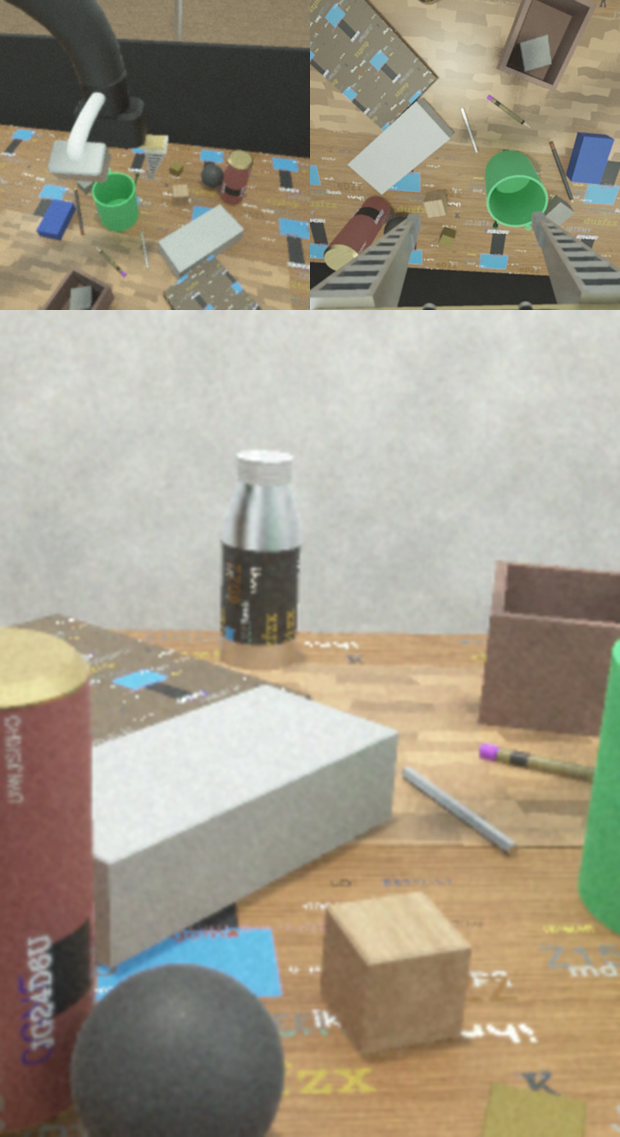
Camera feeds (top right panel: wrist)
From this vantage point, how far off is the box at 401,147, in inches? 14.3 inches.
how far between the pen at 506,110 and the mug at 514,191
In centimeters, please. 15.7 centimeters.
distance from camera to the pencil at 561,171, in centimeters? 40.1 centimeters.
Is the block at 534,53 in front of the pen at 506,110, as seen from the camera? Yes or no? Yes.
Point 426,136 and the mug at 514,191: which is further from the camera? The mug at 514,191.
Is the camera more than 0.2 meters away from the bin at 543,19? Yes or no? Yes.
